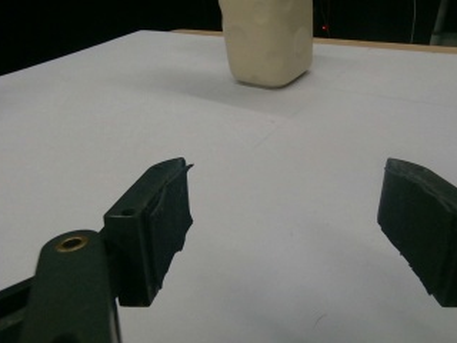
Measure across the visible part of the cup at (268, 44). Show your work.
Real size ≈ 9.4 cm
Edge pixels: (226, 44), (312, 44)
Size in the image = 312 − 226 = 86 px
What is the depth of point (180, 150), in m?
0.260
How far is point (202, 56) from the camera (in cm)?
47.3
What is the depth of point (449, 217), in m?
0.073
